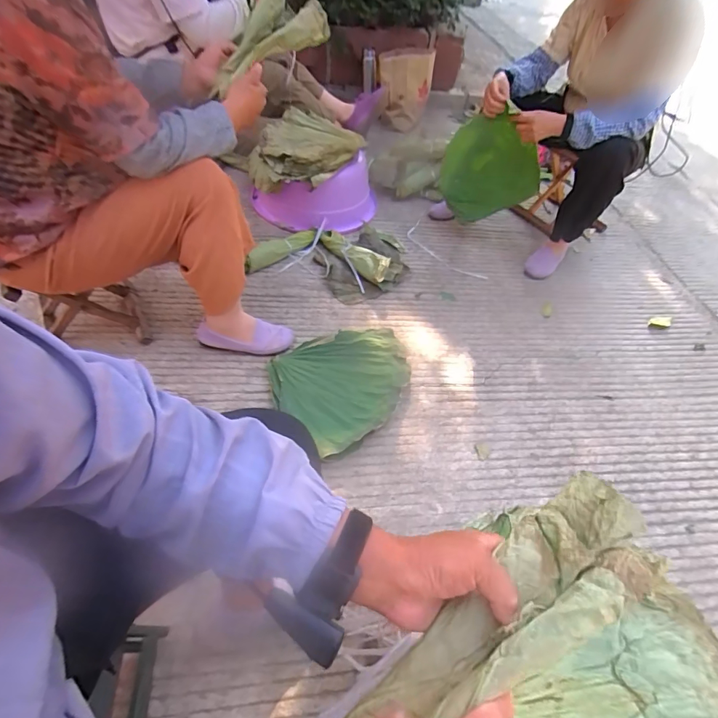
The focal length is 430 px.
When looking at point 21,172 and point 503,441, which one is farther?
point 503,441

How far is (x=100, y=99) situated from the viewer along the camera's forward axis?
2.203ft

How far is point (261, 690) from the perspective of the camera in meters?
0.688

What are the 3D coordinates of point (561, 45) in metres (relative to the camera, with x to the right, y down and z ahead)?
(0.633, -0.982, 1.349)

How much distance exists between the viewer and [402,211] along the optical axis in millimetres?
1573

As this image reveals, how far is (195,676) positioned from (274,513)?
0.575m

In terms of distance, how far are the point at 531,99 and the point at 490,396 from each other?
949 mm

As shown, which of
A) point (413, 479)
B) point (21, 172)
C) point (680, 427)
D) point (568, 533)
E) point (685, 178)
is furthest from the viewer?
point (685, 178)

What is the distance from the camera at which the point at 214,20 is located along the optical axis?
112.5 centimetres

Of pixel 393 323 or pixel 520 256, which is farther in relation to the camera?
pixel 520 256

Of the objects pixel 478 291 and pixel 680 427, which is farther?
pixel 478 291

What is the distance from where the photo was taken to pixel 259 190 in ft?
4.858

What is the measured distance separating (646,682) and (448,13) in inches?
94.99

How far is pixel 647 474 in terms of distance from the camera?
100.6cm

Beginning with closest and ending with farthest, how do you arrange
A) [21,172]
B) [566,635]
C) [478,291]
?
[566,635]
[21,172]
[478,291]

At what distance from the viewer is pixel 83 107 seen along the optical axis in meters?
0.656

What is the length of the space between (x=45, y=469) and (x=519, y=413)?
1.021 metres

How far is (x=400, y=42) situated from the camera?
6.015 feet

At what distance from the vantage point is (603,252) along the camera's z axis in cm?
158.0

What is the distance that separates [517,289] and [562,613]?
122.5 cm

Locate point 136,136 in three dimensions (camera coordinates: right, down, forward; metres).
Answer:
(-0.366, -0.366, 0.708)

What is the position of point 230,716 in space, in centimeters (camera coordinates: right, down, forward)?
(-19.9, 55.2, 66.6)

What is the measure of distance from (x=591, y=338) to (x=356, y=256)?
74.9cm
